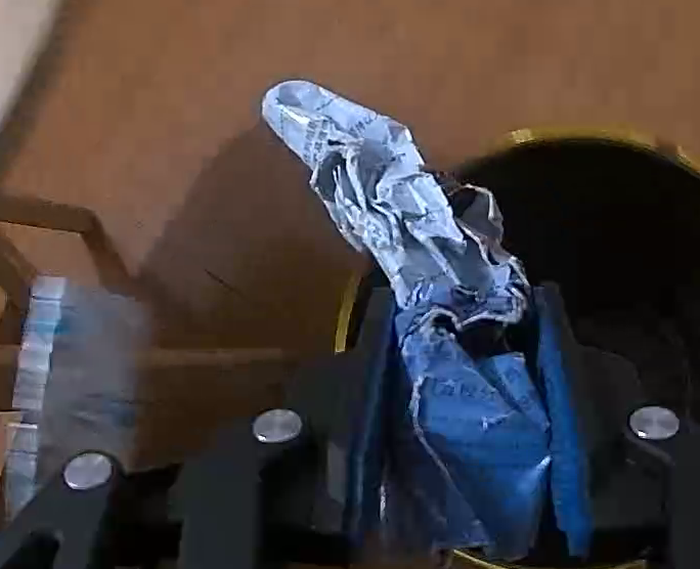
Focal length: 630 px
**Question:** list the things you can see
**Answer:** gripper jaws, silvery wrapper, dark round yellow-rimmed object, blurry translucent item, brown surface

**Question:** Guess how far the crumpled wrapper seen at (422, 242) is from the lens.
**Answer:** Roughly 13.3 cm

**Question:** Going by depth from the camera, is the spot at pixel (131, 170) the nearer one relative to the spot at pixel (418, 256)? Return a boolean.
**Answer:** False

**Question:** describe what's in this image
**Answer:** A gripper with black and blue jaws is holding a crumpled silvery wrapper partly over a dark round thing with a yellow rim, with a brown surface behind it.

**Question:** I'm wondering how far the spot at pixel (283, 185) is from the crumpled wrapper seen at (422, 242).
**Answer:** Roughly 58.8 cm

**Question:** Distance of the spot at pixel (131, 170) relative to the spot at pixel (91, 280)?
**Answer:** Roughly 15.8 cm

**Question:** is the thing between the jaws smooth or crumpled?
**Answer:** crumpled

